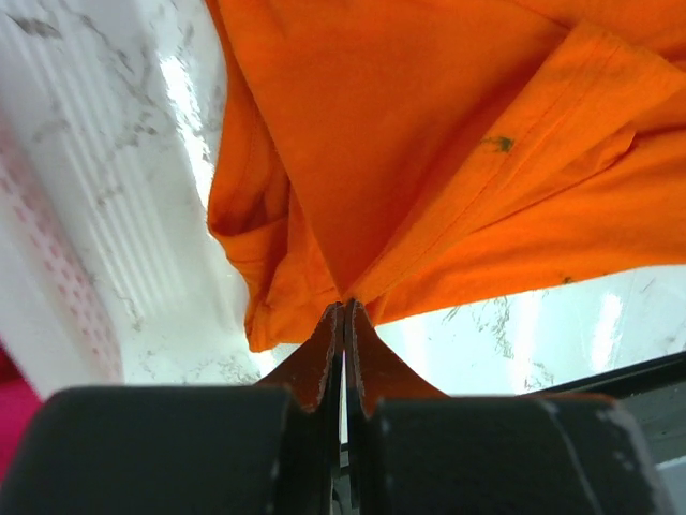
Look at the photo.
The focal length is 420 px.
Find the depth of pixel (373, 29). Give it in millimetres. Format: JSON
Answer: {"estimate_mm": 176}
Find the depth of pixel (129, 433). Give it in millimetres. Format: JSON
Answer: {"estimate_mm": 32}
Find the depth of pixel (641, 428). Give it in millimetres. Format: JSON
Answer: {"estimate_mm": 377}
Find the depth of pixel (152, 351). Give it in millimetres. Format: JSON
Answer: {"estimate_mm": 235}
